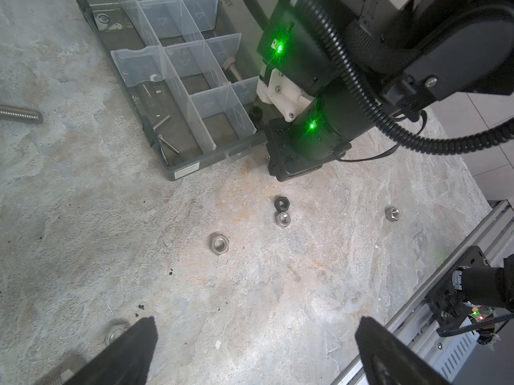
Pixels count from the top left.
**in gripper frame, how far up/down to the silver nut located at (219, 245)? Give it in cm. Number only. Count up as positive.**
-9.6

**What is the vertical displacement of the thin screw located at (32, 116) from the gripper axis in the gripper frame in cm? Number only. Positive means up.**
+6.0

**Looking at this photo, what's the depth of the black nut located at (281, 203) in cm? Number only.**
35.0

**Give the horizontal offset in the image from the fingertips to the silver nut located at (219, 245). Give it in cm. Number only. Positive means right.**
-5.1

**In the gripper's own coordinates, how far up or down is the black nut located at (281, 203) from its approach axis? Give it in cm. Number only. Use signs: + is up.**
-7.0

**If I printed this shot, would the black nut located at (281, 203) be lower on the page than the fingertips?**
no

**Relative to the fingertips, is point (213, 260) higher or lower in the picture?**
higher

